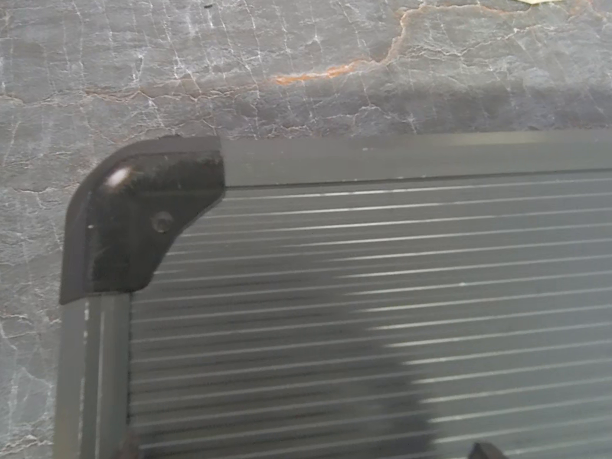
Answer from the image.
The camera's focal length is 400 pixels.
**What's the length of the vector from the spot at pixel (22, 312) to the spot at pixel (77, 239) (cm)?**
Close to 11.5 cm.

**Camera-to-spot at pixel (454, 86) range (cm)?**
I'd say 26.8 cm.

**is the spot at pixel (64, 208) closer than 35 cm to the camera**
yes

**quick q: the spot at pixel (13, 386) farther from cam than the spot at pixel (77, 239)?**
yes

**Estimate how far the spot at pixel (64, 208) lies from the spot at pixel (403, 208) in the physical scene. [cm]**
Roughly 18.0 cm.

